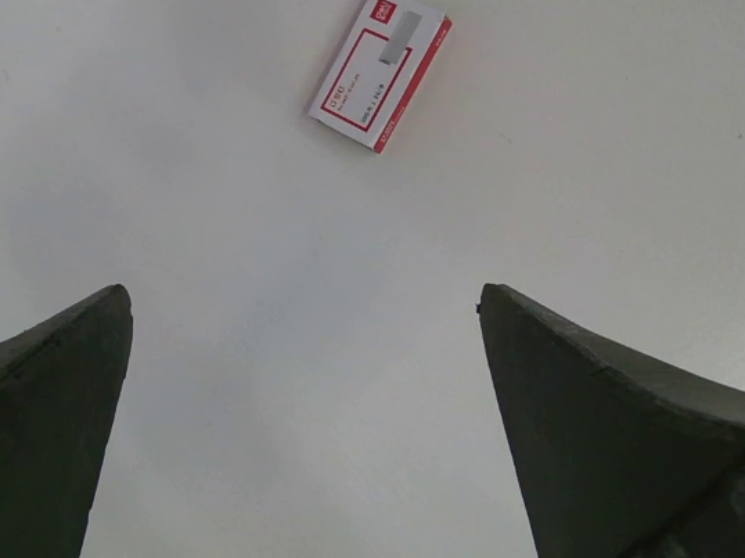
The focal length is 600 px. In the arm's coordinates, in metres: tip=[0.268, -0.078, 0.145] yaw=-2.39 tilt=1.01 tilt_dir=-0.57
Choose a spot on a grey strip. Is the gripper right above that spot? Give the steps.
Grey strip: at (400, 38)
Where the gripper would land: (415, 288)
Gap right in the image: about -0.003 m
Gap up in the image: about 0.117 m
Image right, in the arm's axes = (cos(yaw), sin(yaw)) = (cos(-2.39), sin(-2.39)) = (-0.731, -0.683)
Image up, in the arm's axes = (-sin(yaw), cos(yaw)) = (0.683, -0.731)
Move = gap right * image right + gap up * image up = -0.003 * (-0.731, -0.683) + 0.117 * (0.683, -0.731) = (0.082, -0.083) m
Goal = tip + move = (0.268, -0.078) + (0.082, -0.083) = (0.350, -0.161) m
Distance to move = sqrt(0.082^2 + (-0.083)^2) = 0.117 m
Lined up (within 0.02 m)? 0.117 >= 0.02, so no
